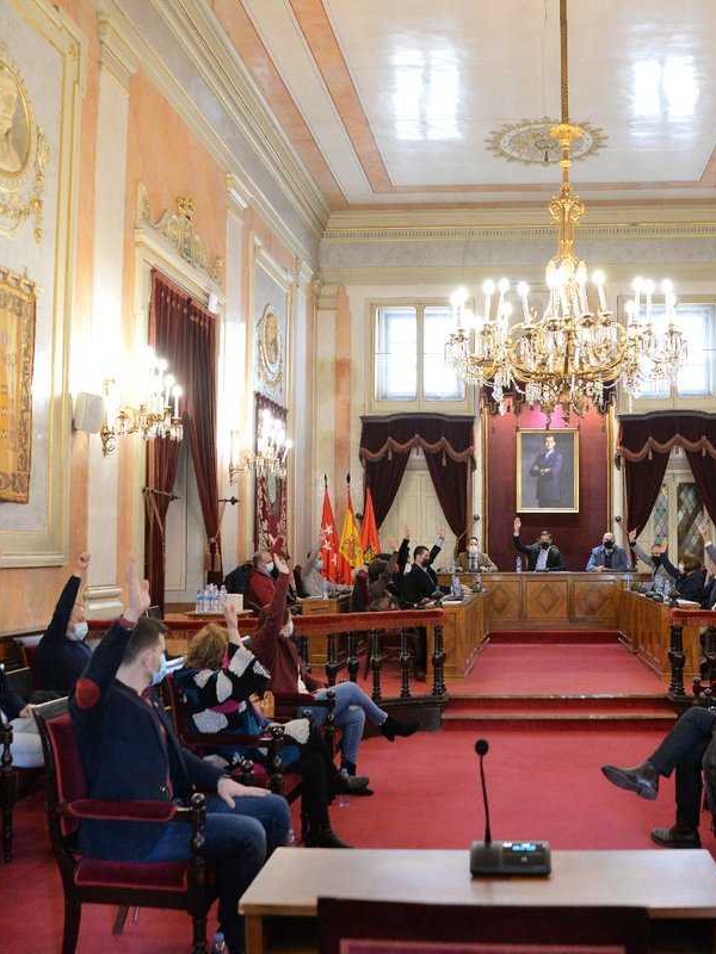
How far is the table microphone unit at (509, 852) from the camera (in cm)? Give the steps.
Endpoints: (484, 738), (480, 878)
Actual span ≈ 38.8 cm
Span in pixels = √((484 - 480)² + (878 - 738)²) = 140 px
Focal length ≈ 990 px
Distance = focal length × actual span / span in pixels = 990 × 38.8 / 140 = 274.4 cm
